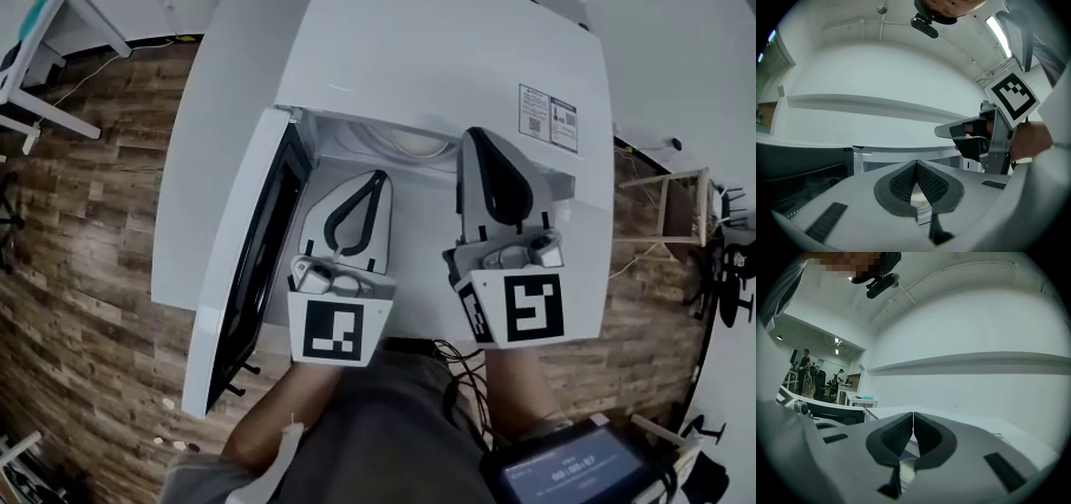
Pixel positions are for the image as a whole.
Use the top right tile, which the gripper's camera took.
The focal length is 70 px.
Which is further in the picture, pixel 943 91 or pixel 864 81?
pixel 943 91

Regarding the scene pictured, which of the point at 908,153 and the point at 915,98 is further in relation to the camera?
the point at 915,98

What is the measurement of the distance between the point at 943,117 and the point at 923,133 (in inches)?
18.64

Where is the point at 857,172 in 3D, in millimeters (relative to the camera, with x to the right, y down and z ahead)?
(-109, 91, 106)

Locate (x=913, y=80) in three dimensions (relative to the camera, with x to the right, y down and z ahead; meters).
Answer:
(-0.014, -0.629, 0.940)

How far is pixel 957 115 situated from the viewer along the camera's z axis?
115.7cm

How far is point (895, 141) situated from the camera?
0.83 m

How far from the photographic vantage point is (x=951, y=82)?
1.26m

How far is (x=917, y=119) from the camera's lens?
0.99m

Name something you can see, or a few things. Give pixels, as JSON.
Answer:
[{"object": "dark door", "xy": [799, 172]}]

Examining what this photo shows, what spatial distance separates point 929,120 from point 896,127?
1.614 ft

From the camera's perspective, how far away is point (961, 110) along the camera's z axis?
1.17 meters

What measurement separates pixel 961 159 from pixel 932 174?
0.672 ft

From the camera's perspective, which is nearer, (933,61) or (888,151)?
(888,151)

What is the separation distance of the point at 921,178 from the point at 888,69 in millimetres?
1185

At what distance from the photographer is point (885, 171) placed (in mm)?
71

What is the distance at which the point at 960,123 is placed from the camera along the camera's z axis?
11.2cm

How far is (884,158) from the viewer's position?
133 millimetres
